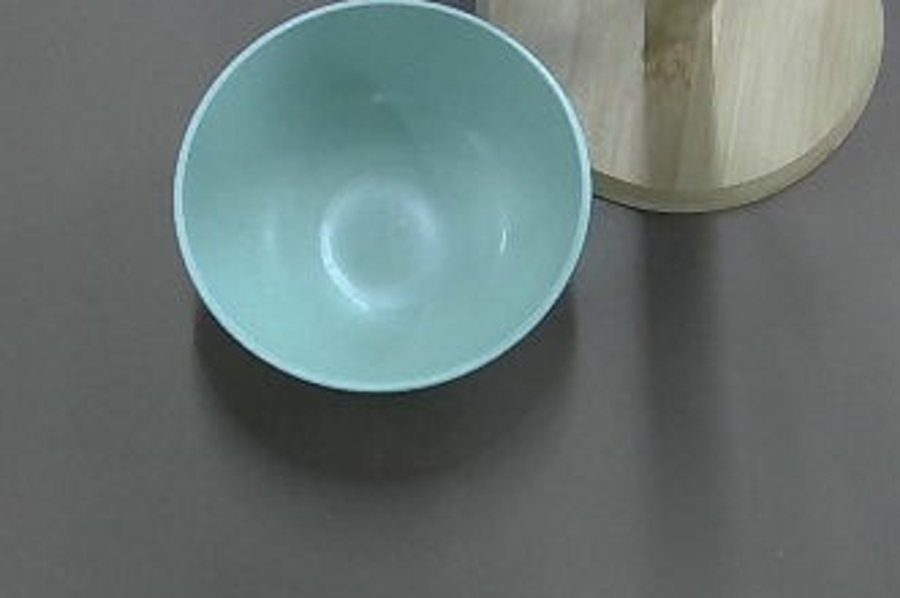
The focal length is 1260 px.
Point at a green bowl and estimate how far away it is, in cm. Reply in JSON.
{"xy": [384, 183], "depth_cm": 45.3}
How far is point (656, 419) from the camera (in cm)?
43.7
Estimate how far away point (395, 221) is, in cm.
45.1
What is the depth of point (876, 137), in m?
0.462
